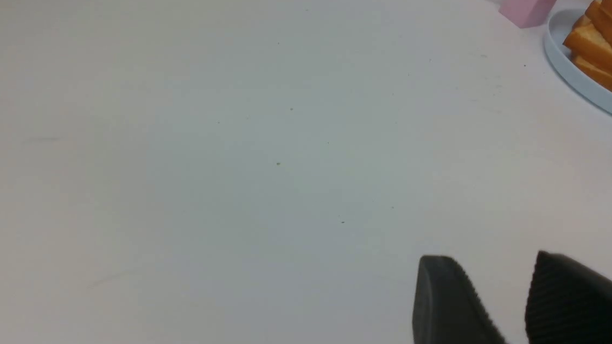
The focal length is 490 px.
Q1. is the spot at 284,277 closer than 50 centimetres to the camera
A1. yes

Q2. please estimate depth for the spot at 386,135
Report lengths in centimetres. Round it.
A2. 34 centimetres

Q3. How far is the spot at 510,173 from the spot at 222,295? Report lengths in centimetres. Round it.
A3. 22 centimetres

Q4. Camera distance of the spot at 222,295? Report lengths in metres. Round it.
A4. 0.23 metres

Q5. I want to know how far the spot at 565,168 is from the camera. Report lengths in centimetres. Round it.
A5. 36 centimetres

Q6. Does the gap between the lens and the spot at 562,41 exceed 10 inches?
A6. yes

